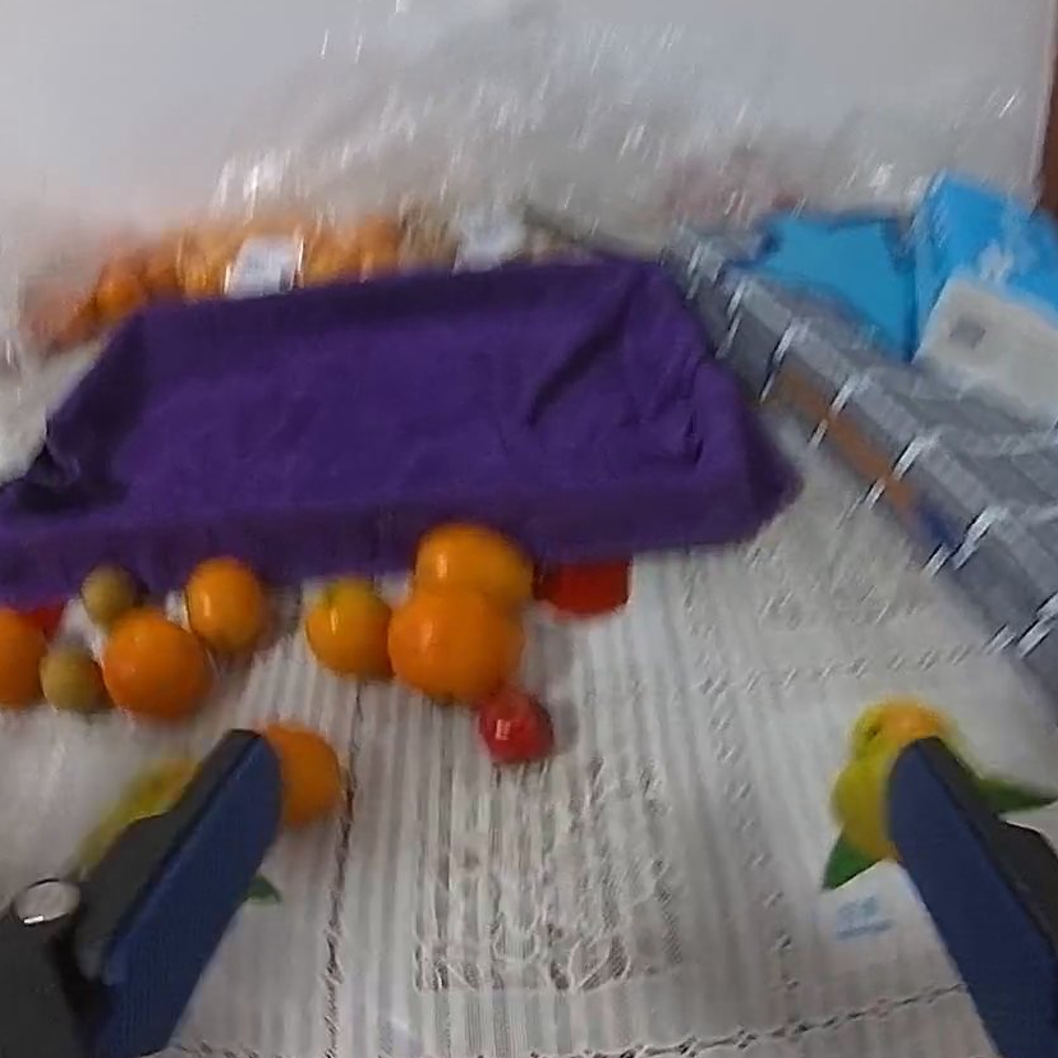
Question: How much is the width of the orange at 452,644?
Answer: approximately 0.042m

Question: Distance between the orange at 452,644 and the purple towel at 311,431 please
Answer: approximately 0.183m

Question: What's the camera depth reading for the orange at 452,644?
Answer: approximately 0.238m

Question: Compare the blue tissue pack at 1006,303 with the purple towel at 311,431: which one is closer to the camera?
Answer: the blue tissue pack

